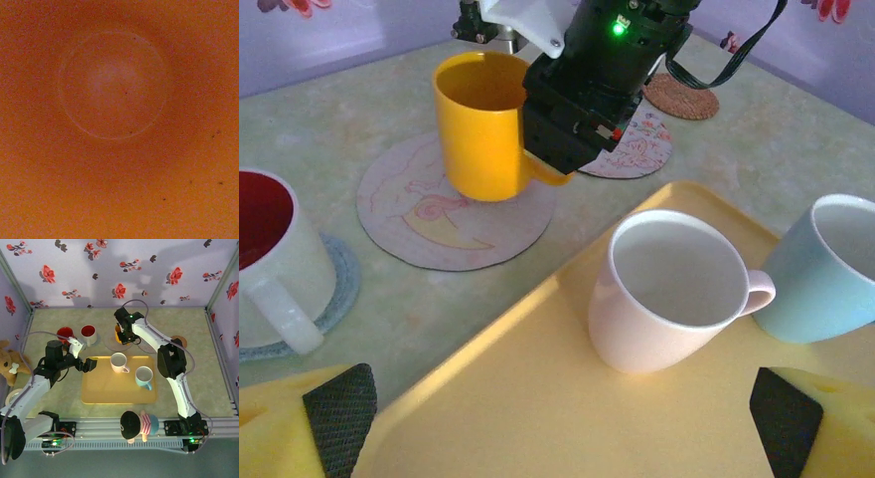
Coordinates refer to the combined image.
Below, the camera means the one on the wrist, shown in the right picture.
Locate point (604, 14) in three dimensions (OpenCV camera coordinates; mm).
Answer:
(25, -116, 201)

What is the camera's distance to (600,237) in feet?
1.135

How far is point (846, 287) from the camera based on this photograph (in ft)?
0.791

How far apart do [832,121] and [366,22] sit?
64.9cm

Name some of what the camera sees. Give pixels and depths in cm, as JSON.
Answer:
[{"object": "round moon-print coaster", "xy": [453, 224], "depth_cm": 34.1}, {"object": "yellow cup", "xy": [478, 129], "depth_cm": 26.8}, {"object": "yellow tray", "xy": [537, 398], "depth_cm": 25.9}, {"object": "pink cup", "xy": [676, 289], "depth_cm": 27.1}]

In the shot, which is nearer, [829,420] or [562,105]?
[829,420]

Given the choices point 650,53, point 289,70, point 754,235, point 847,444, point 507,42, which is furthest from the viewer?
point 289,70

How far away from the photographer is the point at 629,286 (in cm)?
28.9

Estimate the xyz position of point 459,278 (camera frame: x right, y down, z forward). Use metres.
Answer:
(-0.078, 0.031, 0.311)

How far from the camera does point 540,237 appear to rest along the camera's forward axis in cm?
35.0

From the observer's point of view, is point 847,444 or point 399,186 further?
point 399,186

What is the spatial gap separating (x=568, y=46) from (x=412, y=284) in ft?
0.665

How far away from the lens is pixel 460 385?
0.842 ft

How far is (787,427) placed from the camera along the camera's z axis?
0.278ft

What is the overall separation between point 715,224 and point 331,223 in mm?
353

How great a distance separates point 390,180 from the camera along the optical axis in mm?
362

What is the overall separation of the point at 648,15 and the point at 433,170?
0.252 m

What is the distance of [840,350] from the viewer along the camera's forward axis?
0.318m
